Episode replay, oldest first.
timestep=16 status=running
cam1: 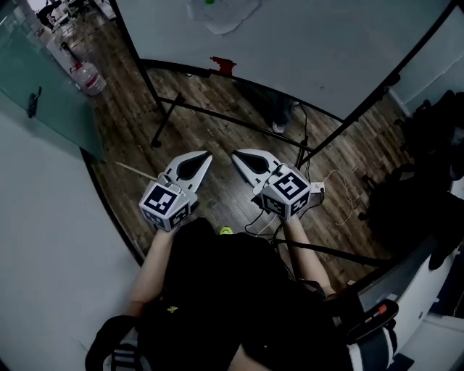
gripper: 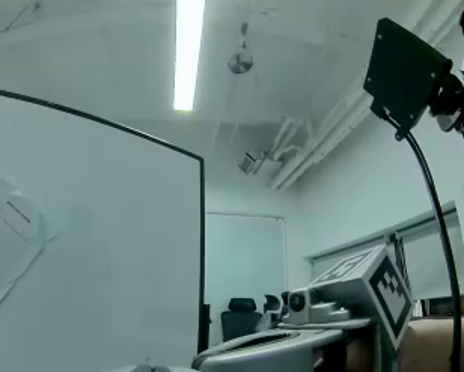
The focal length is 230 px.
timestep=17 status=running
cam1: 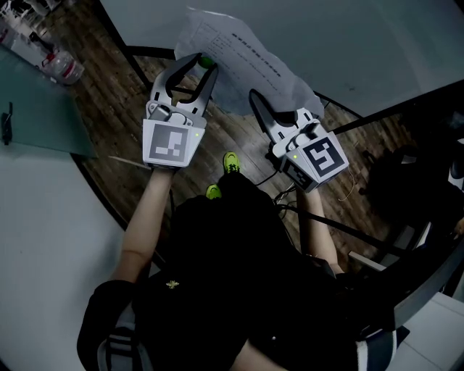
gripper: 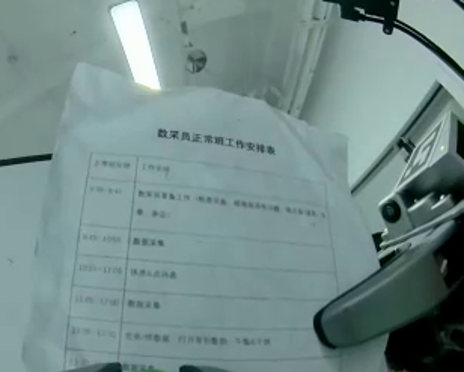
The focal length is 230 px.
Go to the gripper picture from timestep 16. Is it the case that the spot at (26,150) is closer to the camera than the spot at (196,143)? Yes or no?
Yes

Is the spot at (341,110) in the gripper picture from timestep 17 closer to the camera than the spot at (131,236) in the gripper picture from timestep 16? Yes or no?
No

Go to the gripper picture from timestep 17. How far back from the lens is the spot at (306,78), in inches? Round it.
115 inches

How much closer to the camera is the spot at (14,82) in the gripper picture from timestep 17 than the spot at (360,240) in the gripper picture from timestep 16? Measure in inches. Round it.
54 inches

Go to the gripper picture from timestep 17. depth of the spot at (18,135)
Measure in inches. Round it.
75 inches

